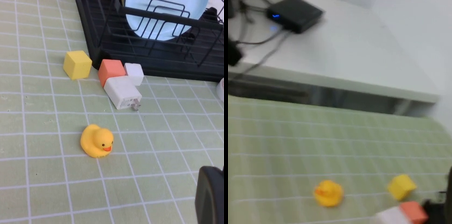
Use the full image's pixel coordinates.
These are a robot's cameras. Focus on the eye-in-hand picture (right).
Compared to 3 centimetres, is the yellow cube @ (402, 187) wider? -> Yes.
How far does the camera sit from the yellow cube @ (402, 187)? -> Around 0.629 metres.
